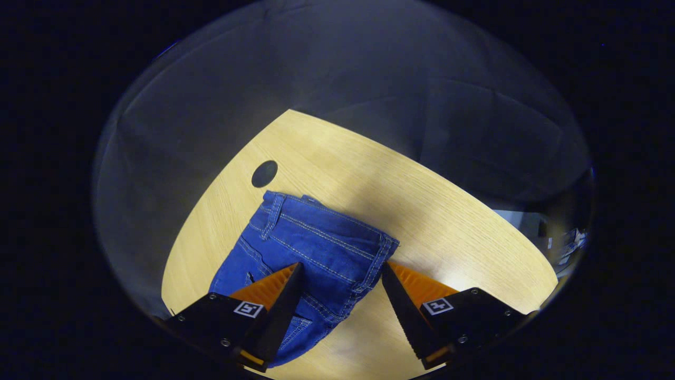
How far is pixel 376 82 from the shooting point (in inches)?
12.77

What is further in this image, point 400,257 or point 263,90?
point 263,90

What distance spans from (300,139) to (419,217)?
0.273m

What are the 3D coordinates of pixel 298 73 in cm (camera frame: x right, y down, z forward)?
(-9.1, -31.1, 28.4)

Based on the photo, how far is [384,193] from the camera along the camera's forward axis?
0.714 ft

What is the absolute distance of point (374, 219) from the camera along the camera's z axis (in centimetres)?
20.3

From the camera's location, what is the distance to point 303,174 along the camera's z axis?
0.277m

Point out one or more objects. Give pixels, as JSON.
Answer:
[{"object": "wooden table", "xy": [422, 211]}]

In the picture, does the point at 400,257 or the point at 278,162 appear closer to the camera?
the point at 400,257

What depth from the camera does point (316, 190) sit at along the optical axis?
253 millimetres

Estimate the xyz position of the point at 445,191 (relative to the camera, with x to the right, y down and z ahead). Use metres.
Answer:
(0.140, -0.003, 0.189)

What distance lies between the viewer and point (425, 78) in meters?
0.292

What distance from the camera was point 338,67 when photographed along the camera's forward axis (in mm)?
283

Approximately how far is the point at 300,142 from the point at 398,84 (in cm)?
30.4

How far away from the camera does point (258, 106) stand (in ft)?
1.015

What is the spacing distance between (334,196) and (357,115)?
0.314 m

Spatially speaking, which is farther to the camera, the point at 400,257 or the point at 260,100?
the point at 260,100

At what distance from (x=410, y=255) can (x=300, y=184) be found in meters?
0.199
